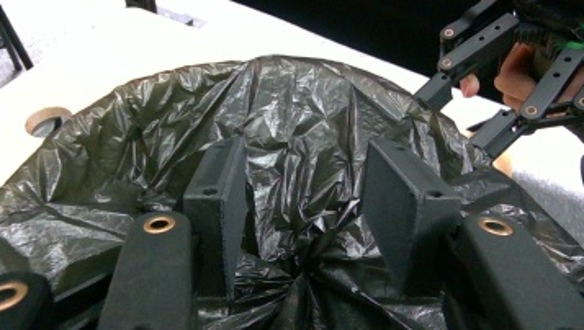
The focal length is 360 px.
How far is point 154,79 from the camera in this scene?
167mm

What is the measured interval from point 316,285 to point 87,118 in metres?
0.12

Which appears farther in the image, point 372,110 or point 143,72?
point 143,72

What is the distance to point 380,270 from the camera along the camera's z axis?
14.1 centimetres

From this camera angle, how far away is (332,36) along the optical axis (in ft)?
4.45

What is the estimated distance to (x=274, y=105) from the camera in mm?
171

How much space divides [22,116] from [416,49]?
1.19m

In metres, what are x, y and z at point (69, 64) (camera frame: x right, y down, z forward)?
(-0.293, -0.132, 0.446)

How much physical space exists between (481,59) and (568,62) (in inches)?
1.71

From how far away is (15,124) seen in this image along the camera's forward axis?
1.233ft

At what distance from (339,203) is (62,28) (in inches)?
67.15

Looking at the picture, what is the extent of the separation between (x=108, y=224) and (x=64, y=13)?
1780mm

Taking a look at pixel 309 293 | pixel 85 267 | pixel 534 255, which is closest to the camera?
pixel 534 255

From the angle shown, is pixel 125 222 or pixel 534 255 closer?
pixel 534 255

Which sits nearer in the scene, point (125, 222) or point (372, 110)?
point (125, 222)

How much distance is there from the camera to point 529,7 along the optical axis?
20.7cm

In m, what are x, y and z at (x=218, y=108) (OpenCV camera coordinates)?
(-0.036, -0.027, 0.170)

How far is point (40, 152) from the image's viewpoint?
133 mm

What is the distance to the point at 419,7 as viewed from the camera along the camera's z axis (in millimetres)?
1144

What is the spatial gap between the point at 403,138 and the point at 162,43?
1.432ft

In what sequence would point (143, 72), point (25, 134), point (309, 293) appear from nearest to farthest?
point (309, 293)
point (25, 134)
point (143, 72)

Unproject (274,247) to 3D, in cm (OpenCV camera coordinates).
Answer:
(-0.8, 3.3, 14.5)

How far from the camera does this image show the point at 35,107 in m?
0.40
